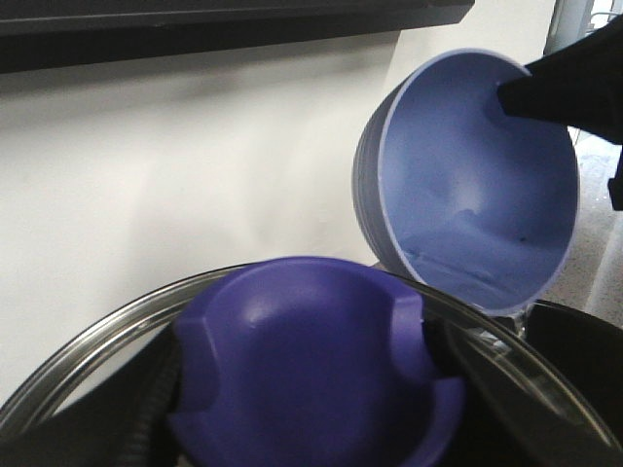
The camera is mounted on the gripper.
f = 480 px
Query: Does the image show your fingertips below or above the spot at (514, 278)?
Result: Below
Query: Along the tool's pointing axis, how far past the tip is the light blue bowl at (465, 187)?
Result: About 0.222 m
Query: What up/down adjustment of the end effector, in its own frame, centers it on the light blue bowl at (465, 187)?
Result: 0.029 m down
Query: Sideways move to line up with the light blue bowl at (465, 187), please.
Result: 0.111 m to the right
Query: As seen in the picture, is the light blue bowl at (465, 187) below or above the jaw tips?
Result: Above
